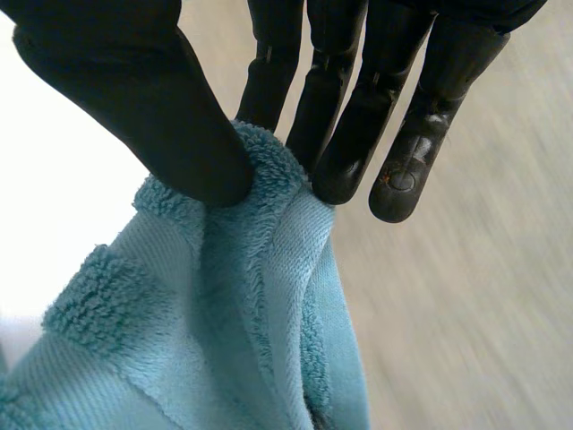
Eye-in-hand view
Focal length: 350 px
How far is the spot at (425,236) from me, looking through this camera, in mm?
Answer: 525 millimetres.
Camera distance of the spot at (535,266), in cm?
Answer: 47.3 centimetres.
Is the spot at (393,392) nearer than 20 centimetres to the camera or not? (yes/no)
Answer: No.
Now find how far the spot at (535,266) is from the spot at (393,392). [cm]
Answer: 26.4 centimetres.
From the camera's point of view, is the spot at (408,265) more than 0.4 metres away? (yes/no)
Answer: Yes.
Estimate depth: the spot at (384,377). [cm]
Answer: 51.2 centimetres.
